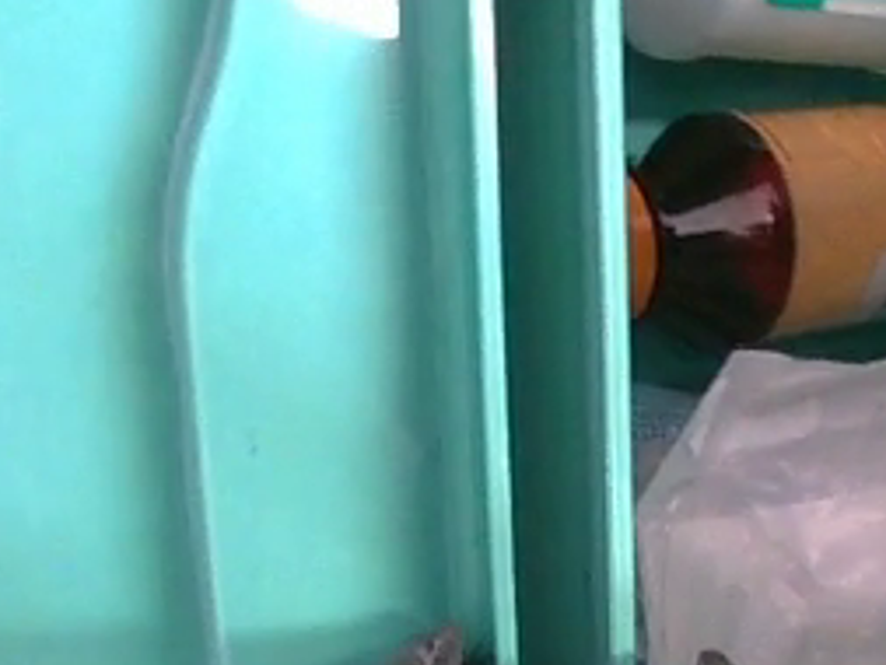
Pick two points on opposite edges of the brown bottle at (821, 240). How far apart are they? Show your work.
Real size ≈ 3.7 cm
Edge pixels: (814, 111), (827, 331)
Size in pixels = √((827 - 814)² + (331 - 111)²) = 220 px
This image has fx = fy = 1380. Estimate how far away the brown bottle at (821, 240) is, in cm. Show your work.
Depth = focal length × real size / size in pixels = 1380 × 3.7 / 220 = 23.2 cm
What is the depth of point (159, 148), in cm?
13.0
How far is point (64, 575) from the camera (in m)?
0.135
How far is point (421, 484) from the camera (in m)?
0.144
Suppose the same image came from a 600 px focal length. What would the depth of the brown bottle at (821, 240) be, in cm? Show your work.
Depth = focal length × real size / size in pixels = 600 × 3.7 / 220 = 10.1 cm
